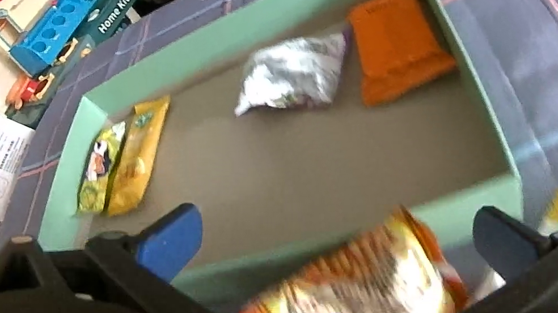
Query: In pixel coordinates with the origin at the top-left and y increasing downward, which has the larger y value: the yellow packet seen at <136, 155> or the silver-purple packet seen at <292, 76>?
Result: The yellow packet
Query: Would the yellow-green packet seen at <100, 164> be right of centre in a horizontally flipped copy of this image?
Result: Yes
Query: Does the yellow-green packet seen at <100, 164> come before or after the image centre in a right-to-left scan?
Result: After
Query: Once the photo is flipped top to bottom, which side of the frame holds the orange packet seen at <397, 45>, left or right?
Result: Right
Query: A mislabeled point sits on the yellow packet seen at <136, 155> although it was supposed to mark the orange packet seen at <397, 45>. Is the mistake an offset to the left or right?
Result: Left
